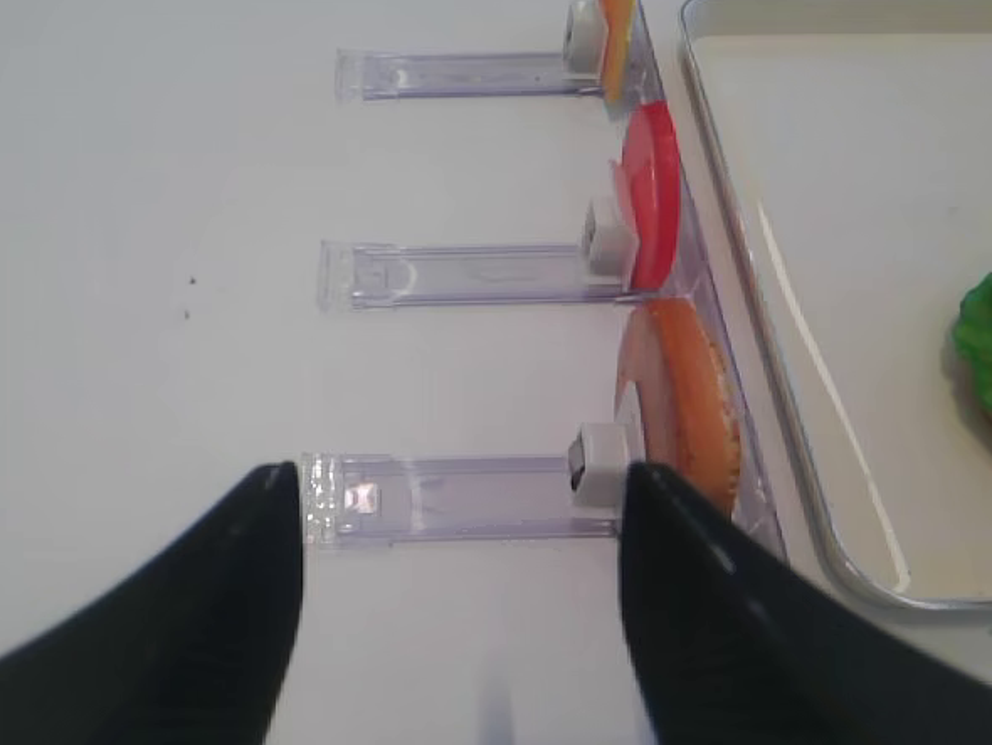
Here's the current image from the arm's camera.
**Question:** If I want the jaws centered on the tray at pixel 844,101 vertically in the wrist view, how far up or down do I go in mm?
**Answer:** Up 13 mm

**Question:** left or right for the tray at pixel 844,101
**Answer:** Right

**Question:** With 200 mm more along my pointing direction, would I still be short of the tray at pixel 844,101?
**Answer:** Yes

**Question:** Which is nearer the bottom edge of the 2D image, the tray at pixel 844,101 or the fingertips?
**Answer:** The fingertips

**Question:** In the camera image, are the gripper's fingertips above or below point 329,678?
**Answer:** Above

